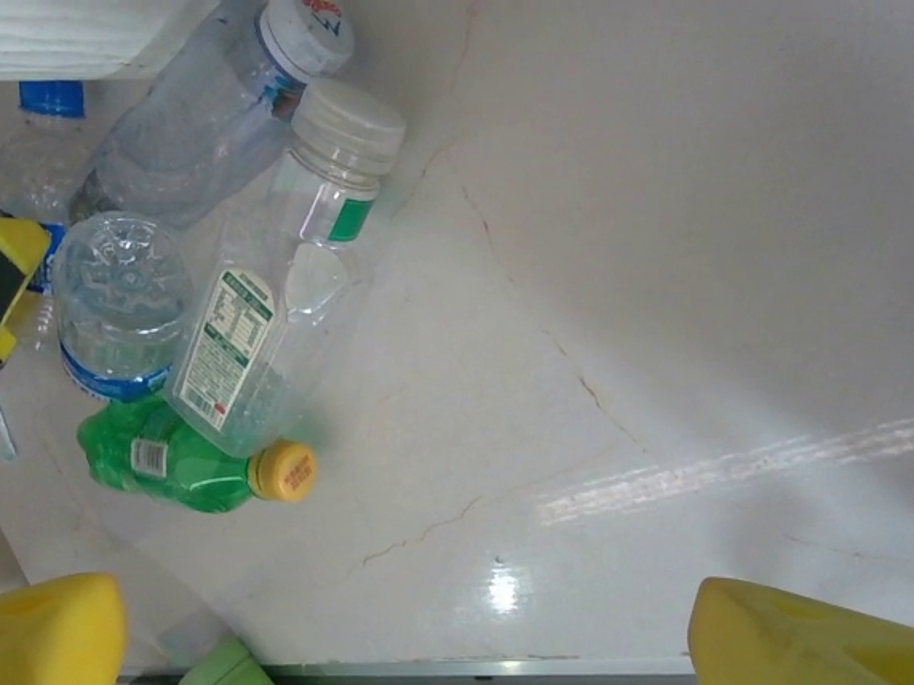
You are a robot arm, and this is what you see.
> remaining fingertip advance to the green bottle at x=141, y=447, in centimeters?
In the pointing direction, the distance still to close between the jaws and the green bottle at x=141, y=447 is 21.3 centimeters.
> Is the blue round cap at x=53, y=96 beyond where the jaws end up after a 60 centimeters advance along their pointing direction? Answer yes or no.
No
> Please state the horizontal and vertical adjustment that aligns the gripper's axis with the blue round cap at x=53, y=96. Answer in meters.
The in-plane displacement from the gripper axis to the blue round cap at x=53, y=96 amounts to 0.185 meters left and 0.060 meters up.
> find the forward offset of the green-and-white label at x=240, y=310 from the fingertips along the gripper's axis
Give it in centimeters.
The green-and-white label at x=240, y=310 lies ahead of the gripper tips, along the gripper axis, by 17.3 centimeters.
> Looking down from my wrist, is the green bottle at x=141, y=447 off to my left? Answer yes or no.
Yes
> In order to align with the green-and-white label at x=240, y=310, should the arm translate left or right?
Relative to the end effector, the green-and-white label at x=240, y=310 falls on the left.
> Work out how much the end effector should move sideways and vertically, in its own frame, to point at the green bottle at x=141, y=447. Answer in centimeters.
The in-plane displacement from the gripper axis to the green bottle at x=141, y=447 amounts to 14.1 centimeters left and 10.9 centimeters down.
